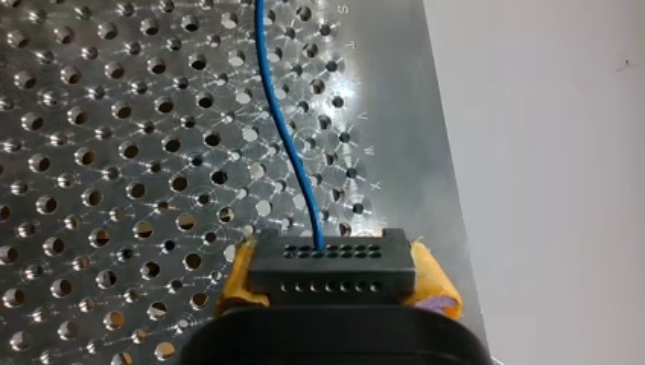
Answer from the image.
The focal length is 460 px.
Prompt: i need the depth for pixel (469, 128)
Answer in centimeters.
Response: 27.6 centimeters.

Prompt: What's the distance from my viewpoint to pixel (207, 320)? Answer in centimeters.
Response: About 23.1 centimeters.

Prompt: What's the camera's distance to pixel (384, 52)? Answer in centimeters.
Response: Roughly 26.1 centimeters from the viewpoint.

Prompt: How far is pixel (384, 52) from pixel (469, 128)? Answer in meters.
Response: Around 0.069 meters.

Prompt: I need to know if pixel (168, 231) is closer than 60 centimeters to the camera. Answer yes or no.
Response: Yes.

